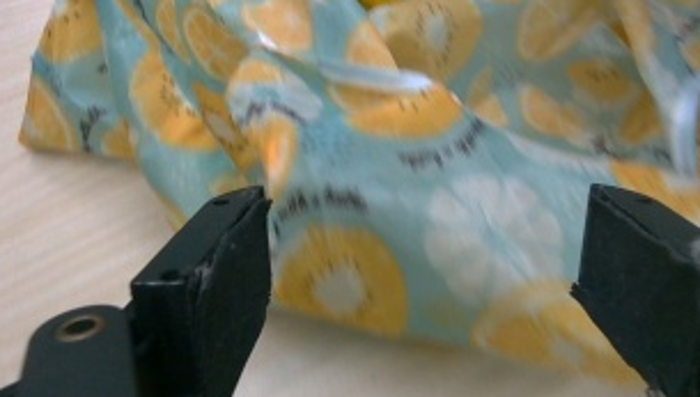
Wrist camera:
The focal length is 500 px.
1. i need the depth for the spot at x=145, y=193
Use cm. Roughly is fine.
24 centimetres
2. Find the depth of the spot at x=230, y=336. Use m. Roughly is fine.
0.08 metres
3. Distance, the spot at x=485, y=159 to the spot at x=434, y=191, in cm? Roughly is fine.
2 centimetres
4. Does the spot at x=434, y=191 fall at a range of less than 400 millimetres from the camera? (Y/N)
Y
